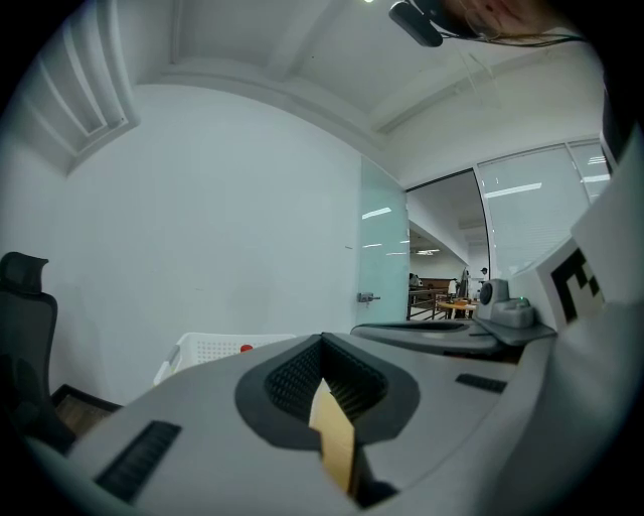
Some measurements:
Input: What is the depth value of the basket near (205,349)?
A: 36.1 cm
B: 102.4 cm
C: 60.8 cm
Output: A: 36.1 cm
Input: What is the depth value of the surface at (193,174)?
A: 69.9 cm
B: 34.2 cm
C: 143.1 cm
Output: A: 69.9 cm
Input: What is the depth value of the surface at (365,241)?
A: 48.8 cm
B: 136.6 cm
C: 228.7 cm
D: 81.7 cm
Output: B: 136.6 cm
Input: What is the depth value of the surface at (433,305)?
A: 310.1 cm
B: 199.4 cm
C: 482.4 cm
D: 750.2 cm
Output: A: 310.1 cm
